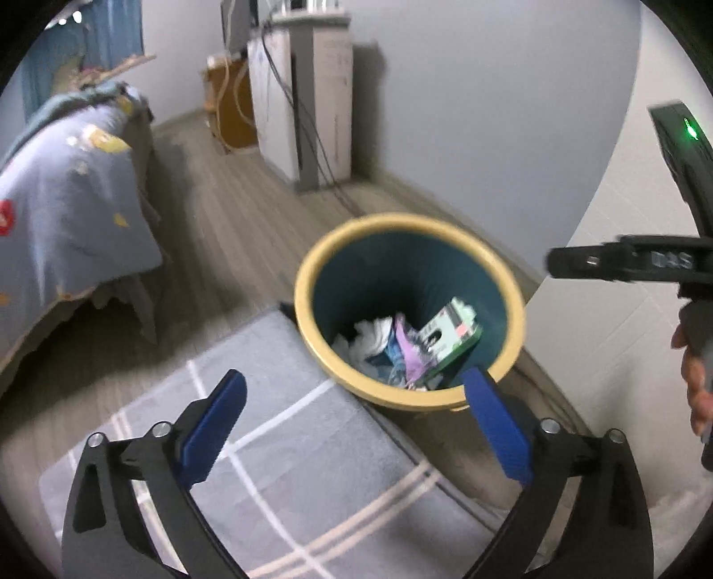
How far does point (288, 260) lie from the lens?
68.9 centimetres

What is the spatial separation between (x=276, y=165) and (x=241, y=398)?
102.0 centimetres

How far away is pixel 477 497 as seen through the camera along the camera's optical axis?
0.349 metres

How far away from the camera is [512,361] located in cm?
23.5

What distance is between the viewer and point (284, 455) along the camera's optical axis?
21.0 centimetres

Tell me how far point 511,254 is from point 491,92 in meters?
0.407

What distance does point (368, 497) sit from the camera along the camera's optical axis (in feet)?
0.617

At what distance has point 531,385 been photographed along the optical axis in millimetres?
480

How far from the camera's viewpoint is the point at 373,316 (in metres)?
0.466

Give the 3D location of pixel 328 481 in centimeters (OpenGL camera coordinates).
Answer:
(-2.5, -16.3, -19.7)

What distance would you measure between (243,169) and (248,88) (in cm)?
45.5

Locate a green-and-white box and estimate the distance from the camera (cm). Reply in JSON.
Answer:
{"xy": [448, 332], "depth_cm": 37.9}

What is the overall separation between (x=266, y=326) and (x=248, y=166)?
3.432 ft

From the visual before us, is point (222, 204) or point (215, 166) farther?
point (215, 166)

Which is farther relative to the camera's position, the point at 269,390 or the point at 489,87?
the point at 489,87

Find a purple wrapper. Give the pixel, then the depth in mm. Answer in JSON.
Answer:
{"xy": [412, 352], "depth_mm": 391}

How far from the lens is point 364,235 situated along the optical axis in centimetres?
36.1

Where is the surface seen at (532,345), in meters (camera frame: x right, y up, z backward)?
(0.385, -0.114, -0.507)

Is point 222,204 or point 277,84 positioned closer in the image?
point 277,84

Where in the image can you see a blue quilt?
[67,214]
